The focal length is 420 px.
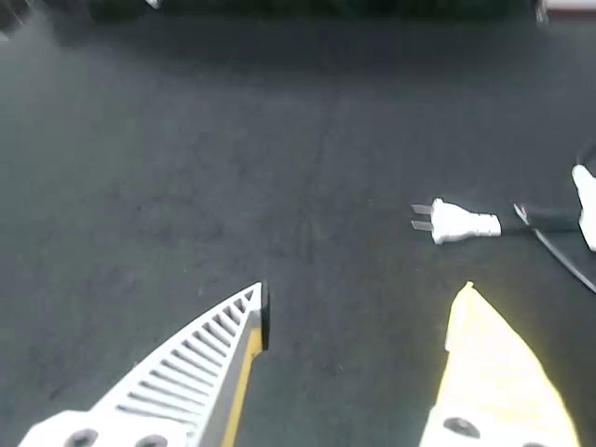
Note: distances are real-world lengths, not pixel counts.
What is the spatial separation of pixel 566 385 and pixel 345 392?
10.7 cm

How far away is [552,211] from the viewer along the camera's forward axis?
0.817ft

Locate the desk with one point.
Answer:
(186,140)

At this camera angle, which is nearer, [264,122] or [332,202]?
[332,202]

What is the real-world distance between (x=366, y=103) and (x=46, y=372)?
0.261 meters

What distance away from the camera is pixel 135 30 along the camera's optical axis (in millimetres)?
372

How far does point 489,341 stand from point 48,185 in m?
0.294

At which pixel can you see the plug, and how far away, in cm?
(461, 223), 24.4 cm

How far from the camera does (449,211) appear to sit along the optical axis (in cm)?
24.9

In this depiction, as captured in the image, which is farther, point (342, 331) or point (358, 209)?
point (358, 209)

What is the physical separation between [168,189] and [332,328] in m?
0.142

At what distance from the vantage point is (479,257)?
24.0 centimetres

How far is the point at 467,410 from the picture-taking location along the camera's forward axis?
0.247 feet

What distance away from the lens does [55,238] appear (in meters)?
0.273

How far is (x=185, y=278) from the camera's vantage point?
25.0 centimetres

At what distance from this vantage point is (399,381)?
0.696ft

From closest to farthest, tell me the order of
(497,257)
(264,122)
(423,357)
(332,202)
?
(423,357)
(497,257)
(332,202)
(264,122)

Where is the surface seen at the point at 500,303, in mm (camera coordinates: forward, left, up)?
(226, -113, -45)

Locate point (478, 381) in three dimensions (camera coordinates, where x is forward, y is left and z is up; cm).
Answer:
(8.4, -3.8, -3.2)
